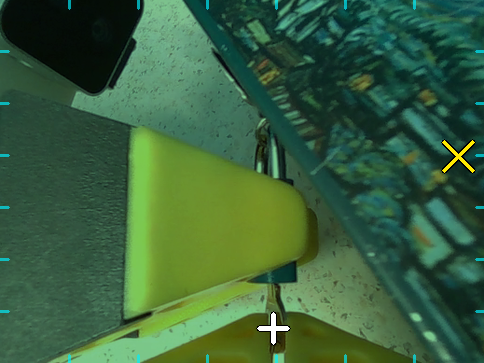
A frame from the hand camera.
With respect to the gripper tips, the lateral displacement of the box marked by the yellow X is 1.0 inches to the right.
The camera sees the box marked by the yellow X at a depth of 2.0 inches.
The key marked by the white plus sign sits 0.5 inches from the gripper's fingertips.
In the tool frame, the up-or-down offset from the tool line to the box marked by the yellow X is 2.1 inches up.
